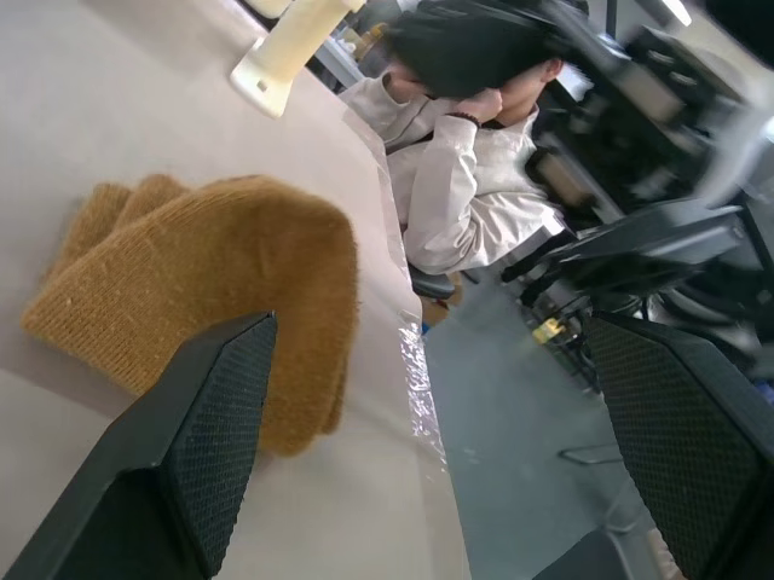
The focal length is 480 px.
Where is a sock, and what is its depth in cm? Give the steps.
Pixel: (206, 278)
Endpoints: (70, 227), (350, 349)
Size in the image = √((350 - 70)² + (349 - 227)²) = 305 px
Actual size ≈ 9.7 cm
Depth = focal length × actual size / size in the image = 480 × 9.7 / 305 = 15.3 cm
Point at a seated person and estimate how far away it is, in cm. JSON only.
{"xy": [460, 157], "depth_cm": 85.6}
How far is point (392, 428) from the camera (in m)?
0.220
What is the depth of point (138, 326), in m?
0.135
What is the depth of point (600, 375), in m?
0.095
